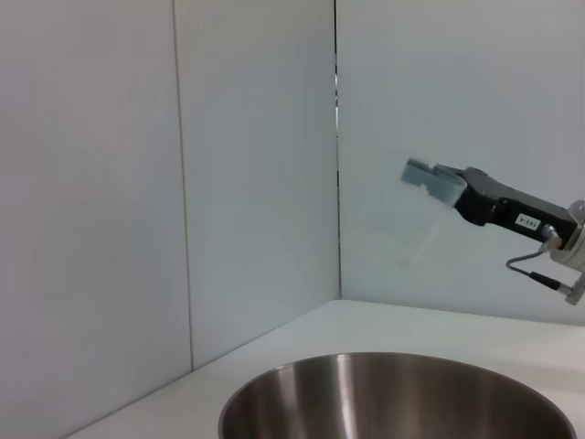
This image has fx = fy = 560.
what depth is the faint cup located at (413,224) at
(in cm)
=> 92.4
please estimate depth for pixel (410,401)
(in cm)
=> 44.4
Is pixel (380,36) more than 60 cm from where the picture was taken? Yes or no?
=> Yes.
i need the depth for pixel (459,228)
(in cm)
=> 88.5
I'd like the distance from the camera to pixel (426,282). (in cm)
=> 92.4
